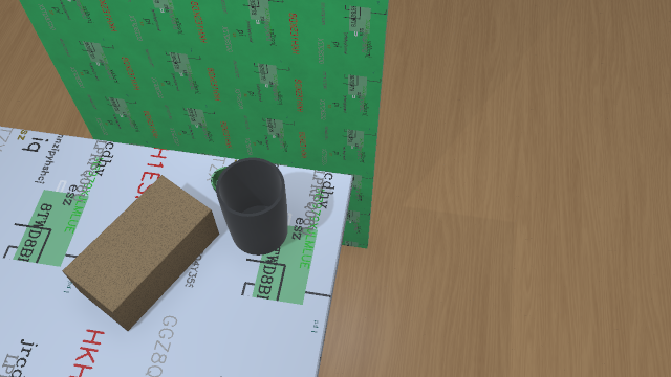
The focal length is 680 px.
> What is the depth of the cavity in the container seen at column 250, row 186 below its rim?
5 inches
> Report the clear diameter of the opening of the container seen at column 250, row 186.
3 inches
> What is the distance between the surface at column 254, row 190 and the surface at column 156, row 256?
7 inches
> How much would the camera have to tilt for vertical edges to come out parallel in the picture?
59°
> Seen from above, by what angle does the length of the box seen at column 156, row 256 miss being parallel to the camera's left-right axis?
53°
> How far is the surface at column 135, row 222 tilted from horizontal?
0°
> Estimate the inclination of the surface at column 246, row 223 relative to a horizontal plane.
89°
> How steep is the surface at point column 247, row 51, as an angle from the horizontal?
90°
